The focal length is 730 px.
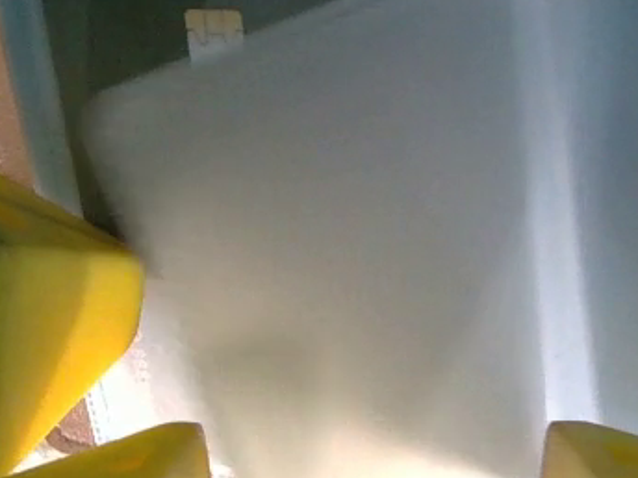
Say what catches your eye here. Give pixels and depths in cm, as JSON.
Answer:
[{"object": "translucent sleeve", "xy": [344, 275], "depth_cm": 11.4}]

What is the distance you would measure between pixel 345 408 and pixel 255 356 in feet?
0.059

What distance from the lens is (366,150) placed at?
0.341 ft

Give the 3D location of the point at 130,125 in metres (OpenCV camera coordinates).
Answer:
(-0.030, -0.018, 0.117)

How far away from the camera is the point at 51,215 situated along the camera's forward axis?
10.8 cm

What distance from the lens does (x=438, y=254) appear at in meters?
0.108

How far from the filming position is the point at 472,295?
10.9cm

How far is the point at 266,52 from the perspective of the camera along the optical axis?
0.105 m

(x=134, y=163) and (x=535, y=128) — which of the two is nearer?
(x=535, y=128)

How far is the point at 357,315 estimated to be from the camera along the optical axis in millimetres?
117

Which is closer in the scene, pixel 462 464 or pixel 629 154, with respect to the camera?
pixel 629 154

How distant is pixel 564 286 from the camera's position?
10.5cm

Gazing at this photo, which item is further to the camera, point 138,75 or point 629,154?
point 138,75

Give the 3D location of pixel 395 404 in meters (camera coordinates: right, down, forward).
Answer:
(0.013, 0.028, 0.123)

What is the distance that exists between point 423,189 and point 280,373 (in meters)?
0.043

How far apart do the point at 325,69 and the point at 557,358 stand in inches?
2.20

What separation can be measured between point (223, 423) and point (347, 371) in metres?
0.030

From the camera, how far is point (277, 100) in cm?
10.6
